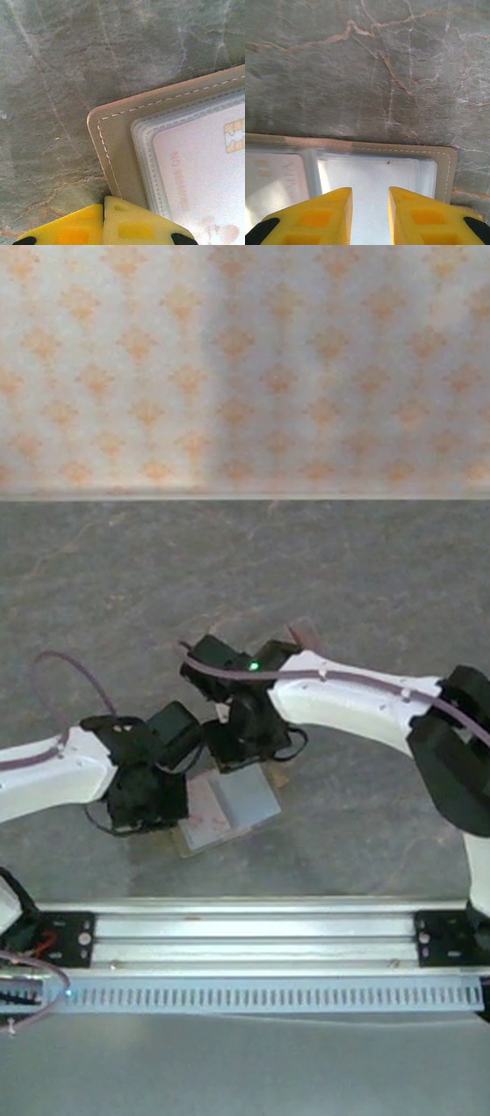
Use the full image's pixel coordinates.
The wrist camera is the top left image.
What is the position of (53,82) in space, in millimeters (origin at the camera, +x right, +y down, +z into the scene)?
(-21, -12, 68)

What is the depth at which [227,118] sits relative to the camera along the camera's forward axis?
78mm

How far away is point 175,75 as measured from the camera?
0.074m

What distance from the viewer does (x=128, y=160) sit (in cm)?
8.3

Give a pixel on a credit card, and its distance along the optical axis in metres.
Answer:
(229,182), 0.087 metres

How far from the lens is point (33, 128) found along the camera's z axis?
2.85 inches

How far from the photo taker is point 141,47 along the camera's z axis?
0.225 ft

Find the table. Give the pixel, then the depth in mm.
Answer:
(7, 74), 64 mm

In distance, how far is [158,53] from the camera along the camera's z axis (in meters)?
0.070

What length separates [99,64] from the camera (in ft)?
0.223

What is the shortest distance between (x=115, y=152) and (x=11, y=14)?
5.4 cm

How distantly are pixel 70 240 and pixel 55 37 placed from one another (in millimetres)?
63

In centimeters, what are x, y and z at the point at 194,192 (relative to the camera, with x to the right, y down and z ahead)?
(2.7, 2.7, 8.7)

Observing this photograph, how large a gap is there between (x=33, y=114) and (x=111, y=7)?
40mm

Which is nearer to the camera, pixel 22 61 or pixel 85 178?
pixel 22 61

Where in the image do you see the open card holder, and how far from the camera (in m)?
[115, 137], 0.079 m

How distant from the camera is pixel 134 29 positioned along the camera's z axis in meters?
0.066

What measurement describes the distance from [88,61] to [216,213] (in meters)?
0.077
